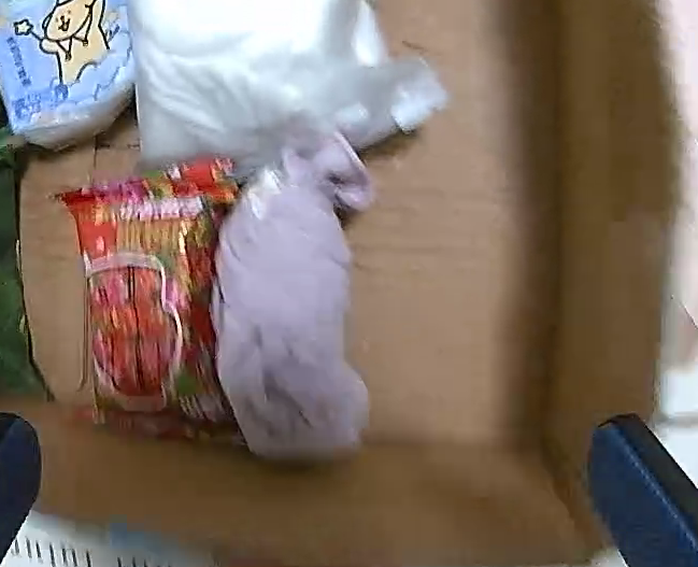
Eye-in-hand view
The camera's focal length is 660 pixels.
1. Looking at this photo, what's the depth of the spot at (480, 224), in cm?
24.6 cm
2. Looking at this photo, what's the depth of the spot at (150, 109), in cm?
21.9 cm
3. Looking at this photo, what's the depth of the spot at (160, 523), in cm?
16.8 cm
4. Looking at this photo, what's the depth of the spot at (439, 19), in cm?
24.4 cm
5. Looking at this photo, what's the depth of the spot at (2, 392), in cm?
26.2 cm
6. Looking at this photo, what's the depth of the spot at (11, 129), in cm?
24.2 cm
